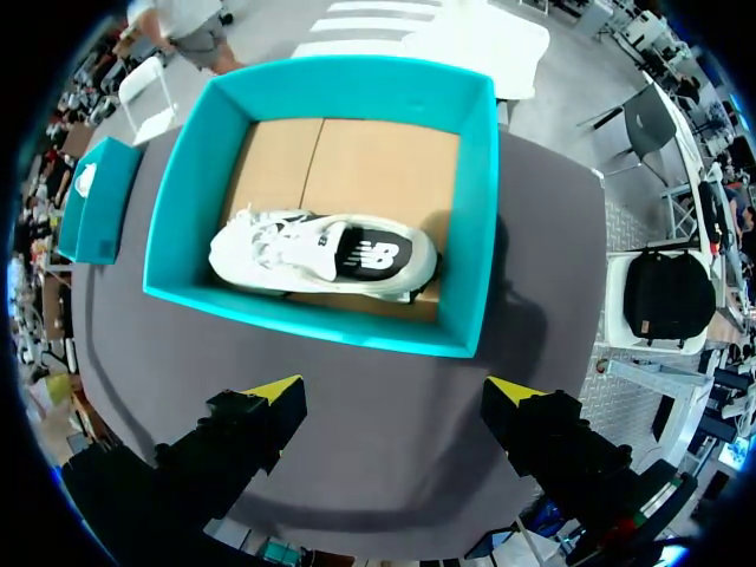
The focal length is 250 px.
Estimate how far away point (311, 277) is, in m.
0.221
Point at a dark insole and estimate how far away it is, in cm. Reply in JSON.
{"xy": [369, 254], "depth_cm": 27.8}
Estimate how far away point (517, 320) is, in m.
0.336
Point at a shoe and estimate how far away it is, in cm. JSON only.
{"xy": [277, 251], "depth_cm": 22.6}
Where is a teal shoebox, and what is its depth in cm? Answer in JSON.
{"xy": [356, 88], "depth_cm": 23.7}
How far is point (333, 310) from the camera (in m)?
0.304
